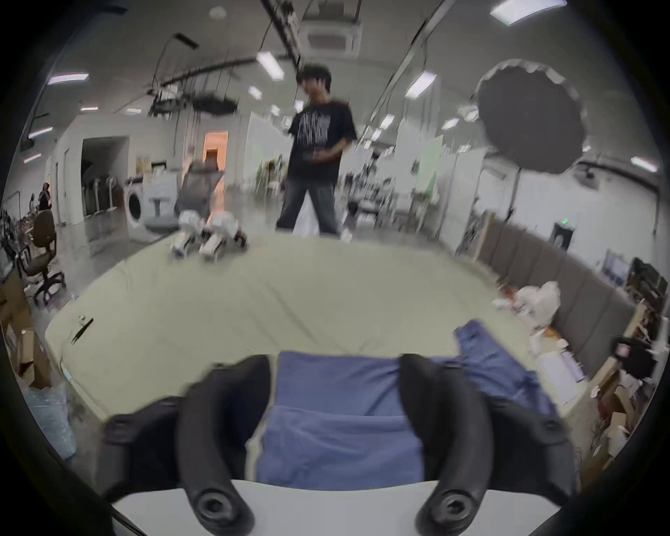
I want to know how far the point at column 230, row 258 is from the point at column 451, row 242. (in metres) 3.17 m
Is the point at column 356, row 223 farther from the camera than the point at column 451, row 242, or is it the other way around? the point at column 356, row 223
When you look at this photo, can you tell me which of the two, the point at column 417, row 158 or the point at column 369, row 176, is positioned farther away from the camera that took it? the point at column 417, row 158
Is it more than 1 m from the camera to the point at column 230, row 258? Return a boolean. false
